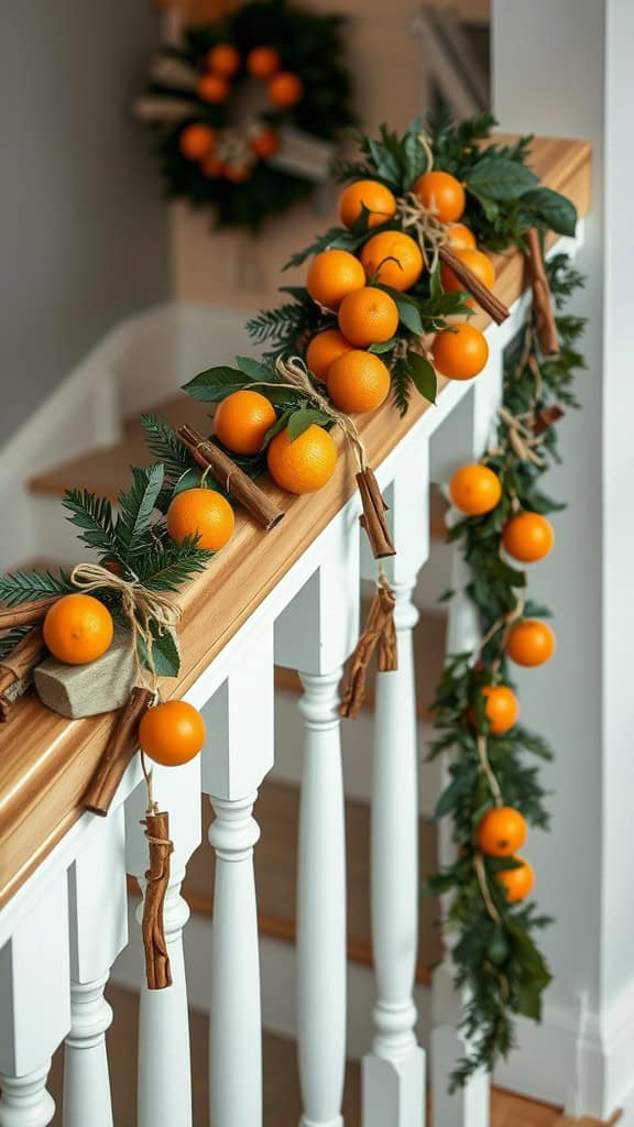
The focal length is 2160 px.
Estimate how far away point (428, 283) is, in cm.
235.9
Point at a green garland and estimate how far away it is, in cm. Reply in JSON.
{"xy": [460, 712], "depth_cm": 272.3}
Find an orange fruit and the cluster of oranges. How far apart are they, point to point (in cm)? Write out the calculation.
Orange fruit: at (172, 733), depth ≈ 190.0 cm
Cluster of oranges: at (375, 304), depth ≈ 218.9 cm
Gap across the image ≈ 45.2 cm
Depth gap = 218.9 - 190.0 = 28.9 cm
Distance = √(gap across the image² + depth gap²) = √(45.2² + 28.9²) = 53.6 cm
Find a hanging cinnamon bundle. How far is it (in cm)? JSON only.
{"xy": [156, 897], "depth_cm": 196.2}
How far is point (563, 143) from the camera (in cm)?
261.2
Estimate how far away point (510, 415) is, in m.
2.619
